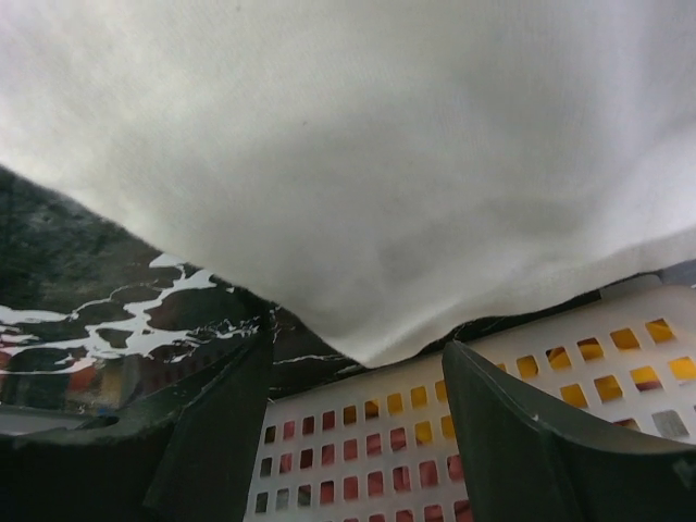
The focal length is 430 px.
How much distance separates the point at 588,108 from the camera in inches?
2.97

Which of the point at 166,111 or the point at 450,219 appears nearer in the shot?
the point at 166,111

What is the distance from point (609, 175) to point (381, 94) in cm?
5.9

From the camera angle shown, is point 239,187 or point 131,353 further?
point 131,353

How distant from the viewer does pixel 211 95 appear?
63 mm

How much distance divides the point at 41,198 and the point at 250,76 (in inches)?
1.96

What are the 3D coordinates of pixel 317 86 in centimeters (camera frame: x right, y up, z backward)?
(-0.5, 2.7, -6.5)

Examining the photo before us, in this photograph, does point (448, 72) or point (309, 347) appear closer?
point (448, 72)

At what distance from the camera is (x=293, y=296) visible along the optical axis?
0.114m

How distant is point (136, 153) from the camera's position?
0.070m

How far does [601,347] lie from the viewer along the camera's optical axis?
138 millimetres

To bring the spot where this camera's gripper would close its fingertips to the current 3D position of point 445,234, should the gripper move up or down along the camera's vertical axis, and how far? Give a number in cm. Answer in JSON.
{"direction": "up", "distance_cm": 2.7}

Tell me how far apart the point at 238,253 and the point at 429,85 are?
5.5 centimetres

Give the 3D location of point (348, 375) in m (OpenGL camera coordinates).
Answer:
(-0.002, -0.048, -0.185)

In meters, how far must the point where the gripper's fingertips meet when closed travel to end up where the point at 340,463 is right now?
0.056

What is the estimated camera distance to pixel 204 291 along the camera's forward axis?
11.9cm

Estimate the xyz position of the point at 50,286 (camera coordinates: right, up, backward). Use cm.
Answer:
(-7.5, -0.5, -10.5)

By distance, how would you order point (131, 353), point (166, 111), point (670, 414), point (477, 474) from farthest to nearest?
point (131, 353) > point (670, 414) > point (477, 474) > point (166, 111)

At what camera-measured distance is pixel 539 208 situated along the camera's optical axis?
101mm

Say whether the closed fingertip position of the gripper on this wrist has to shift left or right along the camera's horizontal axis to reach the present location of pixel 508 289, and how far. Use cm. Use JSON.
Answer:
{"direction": "right", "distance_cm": 5.0}

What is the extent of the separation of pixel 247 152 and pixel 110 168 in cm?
2.3

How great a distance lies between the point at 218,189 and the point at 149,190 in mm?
12

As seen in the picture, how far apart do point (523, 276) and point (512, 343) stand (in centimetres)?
3.9

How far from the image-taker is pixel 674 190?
0.337 ft

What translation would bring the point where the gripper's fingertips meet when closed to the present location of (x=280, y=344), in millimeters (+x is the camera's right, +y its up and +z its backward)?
(-24, -9, -6)

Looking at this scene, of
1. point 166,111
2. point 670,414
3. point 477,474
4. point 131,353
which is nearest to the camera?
point 166,111

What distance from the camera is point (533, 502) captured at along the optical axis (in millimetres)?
67
